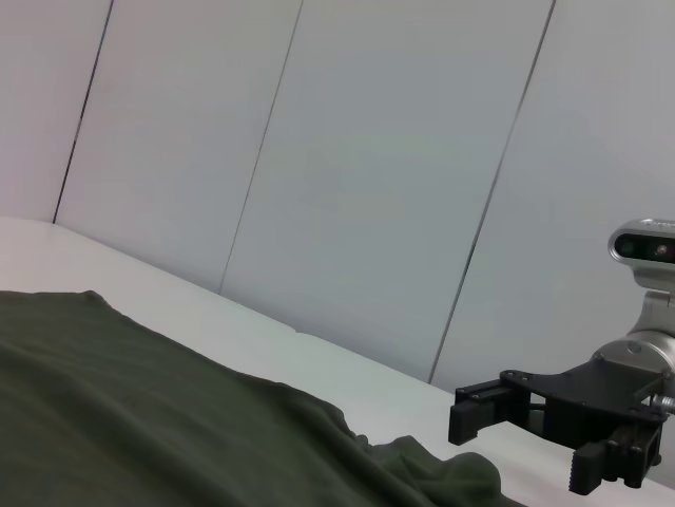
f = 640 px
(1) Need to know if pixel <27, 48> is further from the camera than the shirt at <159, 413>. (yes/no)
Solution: Yes
